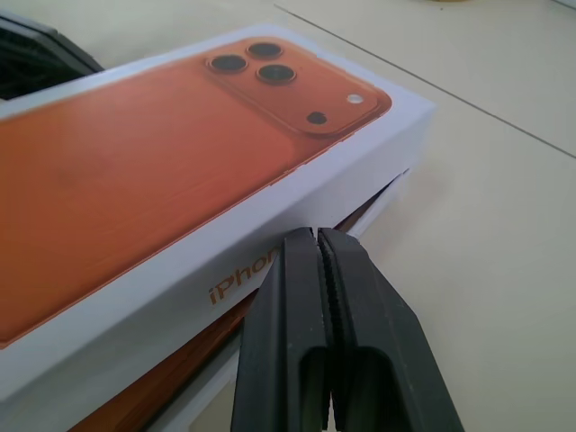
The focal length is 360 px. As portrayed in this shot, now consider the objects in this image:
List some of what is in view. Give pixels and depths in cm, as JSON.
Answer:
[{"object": "phone", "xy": [172, 383], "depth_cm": 9.0}, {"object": "white box", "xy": [193, 409], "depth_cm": 9.5}]

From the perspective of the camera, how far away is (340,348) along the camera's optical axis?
61 mm

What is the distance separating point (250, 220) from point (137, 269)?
2.8cm

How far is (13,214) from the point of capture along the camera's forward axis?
0.086m

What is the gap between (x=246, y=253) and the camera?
8.8 centimetres

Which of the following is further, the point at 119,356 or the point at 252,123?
the point at 252,123

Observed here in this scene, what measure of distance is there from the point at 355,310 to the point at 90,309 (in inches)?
2.07

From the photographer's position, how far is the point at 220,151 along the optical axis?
0.105 m

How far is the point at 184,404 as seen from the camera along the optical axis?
0.093 m

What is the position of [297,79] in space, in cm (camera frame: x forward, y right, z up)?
(13.5, 0.5, 5.2)

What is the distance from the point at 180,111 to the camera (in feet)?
0.389

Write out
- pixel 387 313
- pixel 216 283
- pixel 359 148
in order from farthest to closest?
pixel 359 148 > pixel 216 283 > pixel 387 313

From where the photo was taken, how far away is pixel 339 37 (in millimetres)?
258

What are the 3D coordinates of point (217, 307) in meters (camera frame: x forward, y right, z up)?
(0.092, -0.017, -0.024)

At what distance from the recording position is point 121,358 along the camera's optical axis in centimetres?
7.6

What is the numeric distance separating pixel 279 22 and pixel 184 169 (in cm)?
21.4

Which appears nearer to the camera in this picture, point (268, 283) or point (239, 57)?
point (268, 283)

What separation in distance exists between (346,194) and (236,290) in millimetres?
45
